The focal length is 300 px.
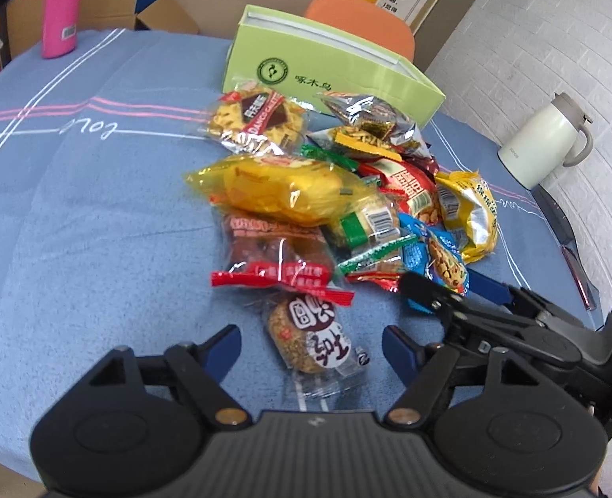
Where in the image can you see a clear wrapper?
(305, 332)

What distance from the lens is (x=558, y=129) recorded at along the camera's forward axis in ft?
1.424

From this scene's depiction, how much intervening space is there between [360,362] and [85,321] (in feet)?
0.518

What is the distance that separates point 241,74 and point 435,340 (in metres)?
0.328

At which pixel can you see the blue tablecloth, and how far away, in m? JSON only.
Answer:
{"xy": [92, 232], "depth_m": 0.157}

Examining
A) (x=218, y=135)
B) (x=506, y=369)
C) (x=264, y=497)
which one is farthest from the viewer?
(x=218, y=135)

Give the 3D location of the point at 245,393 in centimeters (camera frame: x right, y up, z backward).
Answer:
(-3.3, -7.7, -14.3)

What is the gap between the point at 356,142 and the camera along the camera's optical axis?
0.245 meters

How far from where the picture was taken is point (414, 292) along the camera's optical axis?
0.188 meters

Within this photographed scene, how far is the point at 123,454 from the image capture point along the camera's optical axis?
4.1 cm

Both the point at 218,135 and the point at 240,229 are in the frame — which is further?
the point at 218,135

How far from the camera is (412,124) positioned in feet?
0.903

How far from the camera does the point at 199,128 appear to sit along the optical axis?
251 mm

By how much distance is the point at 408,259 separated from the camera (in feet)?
0.754

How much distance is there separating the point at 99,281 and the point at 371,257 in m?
0.175

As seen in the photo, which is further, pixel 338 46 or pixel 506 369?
pixel 338 46

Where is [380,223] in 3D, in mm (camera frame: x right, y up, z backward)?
(50, 17, -194)

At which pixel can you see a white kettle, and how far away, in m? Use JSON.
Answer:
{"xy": [544, 141], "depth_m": 0.470}

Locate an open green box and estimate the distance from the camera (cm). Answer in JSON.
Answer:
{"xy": [349, 81], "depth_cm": 31.2}

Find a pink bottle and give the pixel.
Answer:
(58,22)

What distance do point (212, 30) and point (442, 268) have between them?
33.62 inches

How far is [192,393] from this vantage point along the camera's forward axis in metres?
0.065
